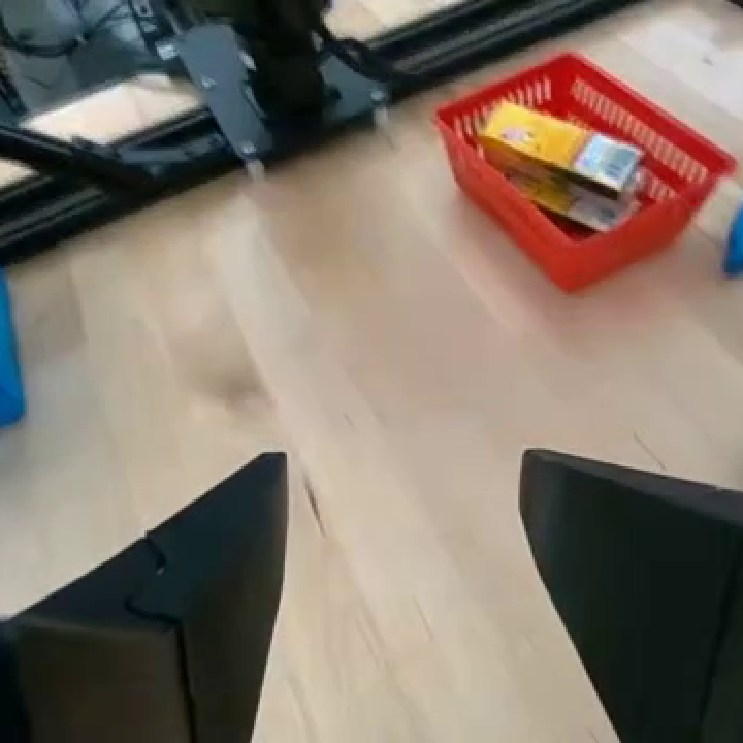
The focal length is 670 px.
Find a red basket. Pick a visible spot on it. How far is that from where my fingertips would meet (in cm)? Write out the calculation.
Where the fingertips would meet: pixel (415, 482), depth ≈ 10.9 cm
Red basket: pixel (566, 85), depth ≈ 45.7 cm
Ahead = object depth - fingertip depth = 45.7 - 10.9 = 34.8 cm
Right of the fingertips ≈ 13.8 cm
Down from the fingertips ≈ -21.2 cm
Straight-line distance = sqrt(ahead^2 + right^2 + down^2) = sqrt(34.8^2 + 13.8^2 + (-21.2)^2) = 43.0 cm
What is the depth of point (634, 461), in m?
0.338
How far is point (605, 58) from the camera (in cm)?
53.3
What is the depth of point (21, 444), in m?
0.403
